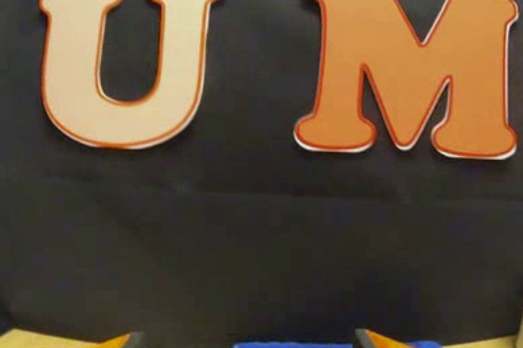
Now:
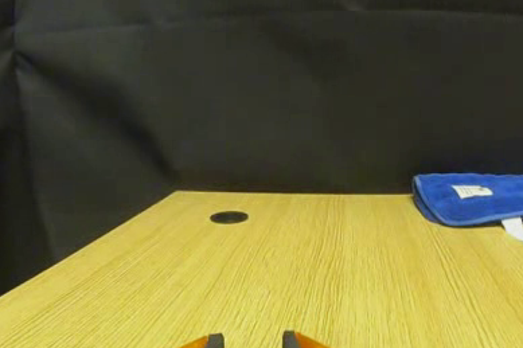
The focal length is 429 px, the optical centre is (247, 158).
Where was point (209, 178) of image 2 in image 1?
[43, 323]
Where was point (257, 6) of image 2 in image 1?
[90, 171]
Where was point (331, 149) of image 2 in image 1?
[150, 311]
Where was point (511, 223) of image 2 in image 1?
out of view
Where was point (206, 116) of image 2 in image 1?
[35, 267]
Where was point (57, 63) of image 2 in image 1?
out of view
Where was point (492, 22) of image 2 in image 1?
[323, 195]
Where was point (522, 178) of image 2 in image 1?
out of view
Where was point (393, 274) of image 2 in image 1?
out of view
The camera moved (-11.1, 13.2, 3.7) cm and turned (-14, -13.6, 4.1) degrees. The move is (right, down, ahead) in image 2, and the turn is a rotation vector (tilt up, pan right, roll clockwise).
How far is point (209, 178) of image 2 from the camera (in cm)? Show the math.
In image 1: (43, 323)
Lens distortion: too large to triangulate
Estimated depth ≈ 71.0 cm
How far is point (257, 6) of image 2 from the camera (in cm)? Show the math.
In image 1: (90, 171)
Lens distortion: too large to triangulate
Estimated depth ≈ 61.7 cm
